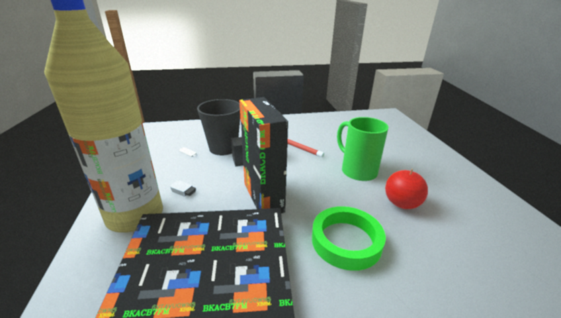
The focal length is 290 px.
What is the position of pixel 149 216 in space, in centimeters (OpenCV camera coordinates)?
(-18.8, 8.3, 42.4)

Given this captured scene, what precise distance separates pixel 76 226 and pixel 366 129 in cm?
52.4

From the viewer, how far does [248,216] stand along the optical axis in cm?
42.9

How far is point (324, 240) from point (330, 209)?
65 millimetres

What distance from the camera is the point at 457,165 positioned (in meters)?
0.620

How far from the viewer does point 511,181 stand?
84.39 inches

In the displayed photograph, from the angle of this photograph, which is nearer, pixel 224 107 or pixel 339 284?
pixel 339 284

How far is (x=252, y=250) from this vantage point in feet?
1.230

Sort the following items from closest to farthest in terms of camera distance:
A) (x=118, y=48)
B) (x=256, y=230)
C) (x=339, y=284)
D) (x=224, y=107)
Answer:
(x=339, y=284) < (x=256, y=230) < (x=224, y=107) < (x=118, y=48)

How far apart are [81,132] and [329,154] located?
0.456 metres

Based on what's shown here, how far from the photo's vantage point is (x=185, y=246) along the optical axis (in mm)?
379

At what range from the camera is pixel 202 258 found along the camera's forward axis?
364mm

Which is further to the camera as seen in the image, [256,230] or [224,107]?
[224,107]

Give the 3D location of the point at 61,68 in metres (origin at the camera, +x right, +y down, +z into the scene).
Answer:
(-0.238, -0.098, 0.319)

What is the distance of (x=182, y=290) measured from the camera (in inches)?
12.82

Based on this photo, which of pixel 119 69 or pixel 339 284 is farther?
pixel 339 284

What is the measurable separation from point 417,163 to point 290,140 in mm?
277

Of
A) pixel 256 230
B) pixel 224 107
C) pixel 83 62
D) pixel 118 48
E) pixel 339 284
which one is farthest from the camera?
pixel 118 48

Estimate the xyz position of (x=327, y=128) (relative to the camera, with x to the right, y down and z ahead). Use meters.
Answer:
(0.120, -0.078, 0.761)

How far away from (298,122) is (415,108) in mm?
2132

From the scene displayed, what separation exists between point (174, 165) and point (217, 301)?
35.0 cm

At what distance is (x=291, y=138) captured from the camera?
0.710m

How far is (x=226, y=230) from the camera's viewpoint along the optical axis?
40.3 cm
